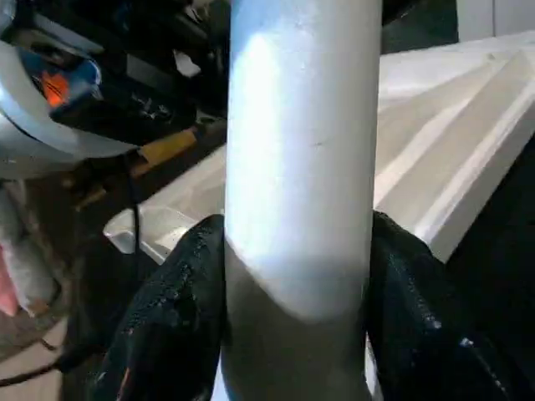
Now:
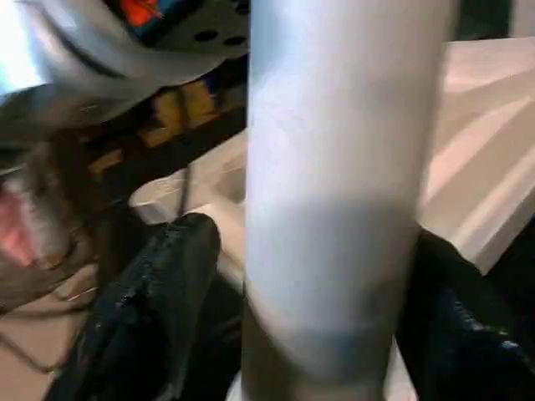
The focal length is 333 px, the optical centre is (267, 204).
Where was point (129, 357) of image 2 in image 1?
on the gripper
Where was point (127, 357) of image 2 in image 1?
on the gripper
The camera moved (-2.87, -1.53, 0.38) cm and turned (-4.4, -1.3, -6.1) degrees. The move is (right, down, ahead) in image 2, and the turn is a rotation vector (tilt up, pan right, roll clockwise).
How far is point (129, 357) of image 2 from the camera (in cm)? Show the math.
Match in image 1: it moves with the camera, so can't triangulate
Depth ≈ 5.9 cm
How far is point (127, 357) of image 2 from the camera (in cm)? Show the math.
Match in image 1: it moves with the camera, so can't triangulate
Depth ≈ 5.8 cm
